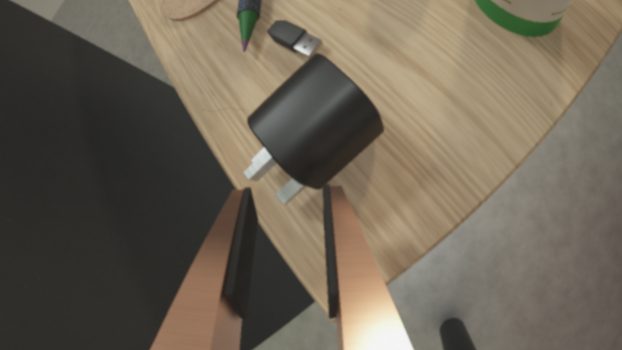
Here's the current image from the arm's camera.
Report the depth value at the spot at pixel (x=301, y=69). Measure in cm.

11.3 centimetres

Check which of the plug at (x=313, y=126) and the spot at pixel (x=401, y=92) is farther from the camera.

The spot at pixel (x=401, y=92)

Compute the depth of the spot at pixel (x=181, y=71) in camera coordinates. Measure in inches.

7.6 inches

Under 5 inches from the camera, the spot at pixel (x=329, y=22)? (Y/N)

N

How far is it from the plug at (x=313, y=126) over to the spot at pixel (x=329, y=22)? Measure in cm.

9.1 centimetres

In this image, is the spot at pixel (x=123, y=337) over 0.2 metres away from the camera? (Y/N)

Y

